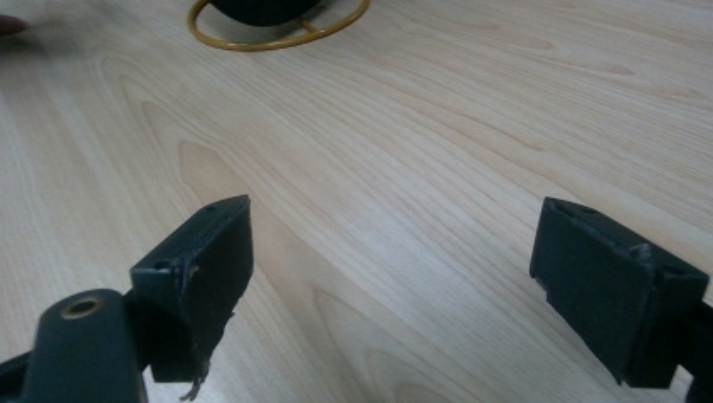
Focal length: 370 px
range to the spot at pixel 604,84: 8.3 in
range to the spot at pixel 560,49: 9.4 in
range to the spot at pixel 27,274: 6.2 in
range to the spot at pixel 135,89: 9.8 in
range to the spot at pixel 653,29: 9.6 in
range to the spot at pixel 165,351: 2.7 in
